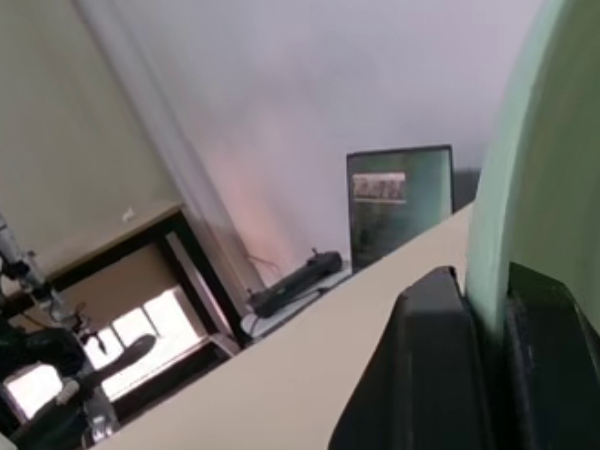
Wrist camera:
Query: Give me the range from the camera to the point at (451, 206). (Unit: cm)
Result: Approx. 93.2 centimeters.
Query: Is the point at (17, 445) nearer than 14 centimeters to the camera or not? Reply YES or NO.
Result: NO.
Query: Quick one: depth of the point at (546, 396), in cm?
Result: Approx. 6.5 centimeters.
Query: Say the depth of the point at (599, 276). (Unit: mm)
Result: Approx. 116 millimeters.
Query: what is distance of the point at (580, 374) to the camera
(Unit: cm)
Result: Approx. 6.7 centimeters.
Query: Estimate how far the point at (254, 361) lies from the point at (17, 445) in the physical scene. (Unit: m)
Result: Approx. 0.475 meters.
